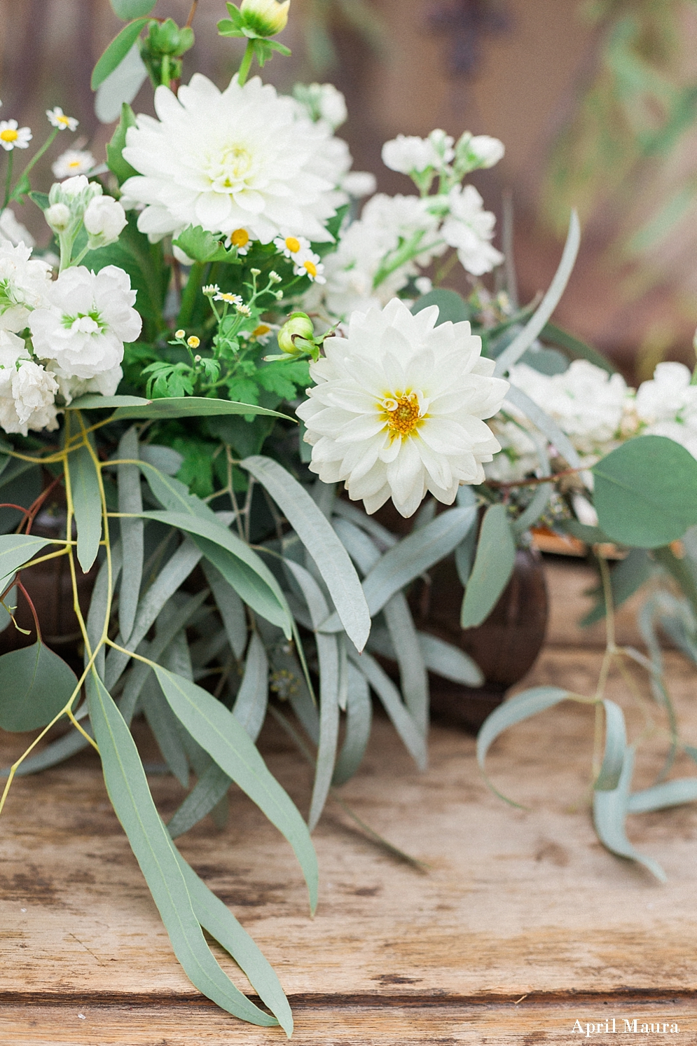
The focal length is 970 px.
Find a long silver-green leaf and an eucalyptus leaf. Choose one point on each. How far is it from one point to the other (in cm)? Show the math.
Long silver-green leaf: at (317, 544), depth ≈ 47.5 cm
Eucalyptus leaf: at (158, 855), depth ≈ 44.3 cm
Difference in the image plane ≈ 15.8 cm
Depth difference = 47.5 − 44.3 = 3.2 cm
Straight-line distance = √(difference in the image plane² + depth difference²) = √(15.8² + 3.2²) = 16.1 cm
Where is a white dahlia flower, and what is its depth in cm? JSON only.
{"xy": [235, 163], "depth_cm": 48.5}
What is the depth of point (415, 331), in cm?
44.6
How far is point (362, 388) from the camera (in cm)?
44.5
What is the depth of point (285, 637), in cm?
54.7
